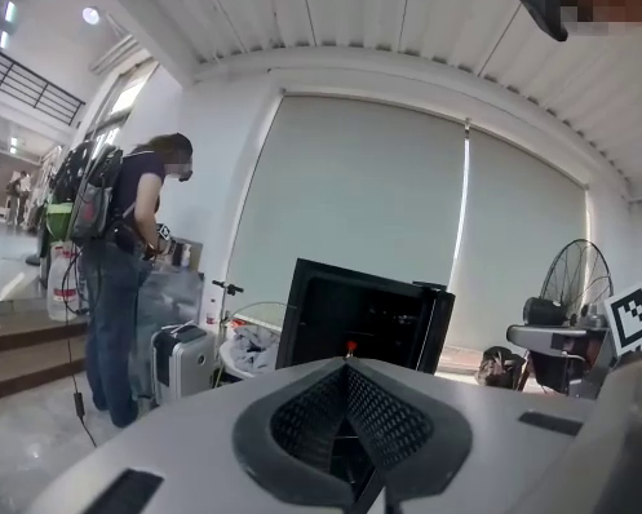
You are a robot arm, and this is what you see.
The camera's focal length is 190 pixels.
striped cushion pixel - Not found
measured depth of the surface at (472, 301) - 1.202m
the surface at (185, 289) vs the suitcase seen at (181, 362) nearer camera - The suitcase seen at (181, 362)
